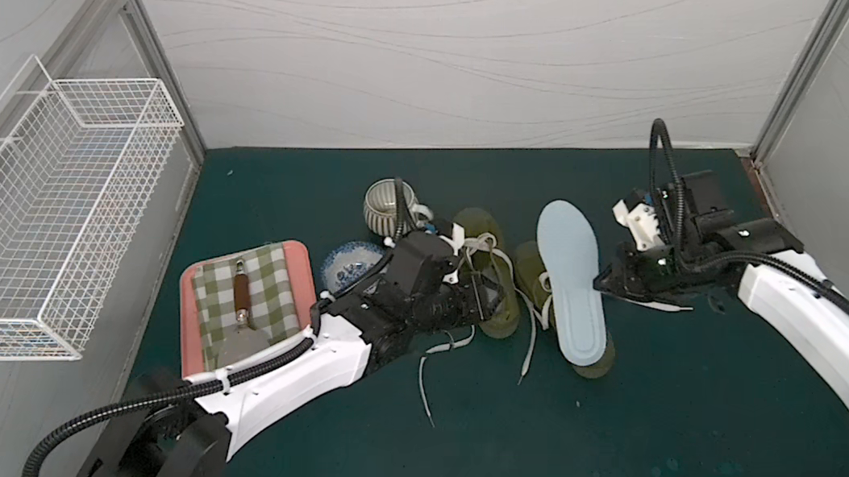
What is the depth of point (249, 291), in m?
1.012
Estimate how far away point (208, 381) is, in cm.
46.7
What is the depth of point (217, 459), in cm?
42.7
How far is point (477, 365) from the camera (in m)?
0.928
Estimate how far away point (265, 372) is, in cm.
49.9
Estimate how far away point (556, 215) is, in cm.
88.4
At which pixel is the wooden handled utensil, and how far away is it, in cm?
(241, 279), 102.0 cm
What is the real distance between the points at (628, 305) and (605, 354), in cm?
24.6
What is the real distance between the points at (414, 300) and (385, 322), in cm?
4.0
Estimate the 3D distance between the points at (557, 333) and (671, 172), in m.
0.281
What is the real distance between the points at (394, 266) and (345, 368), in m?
0.126
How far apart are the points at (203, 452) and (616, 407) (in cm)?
64.5
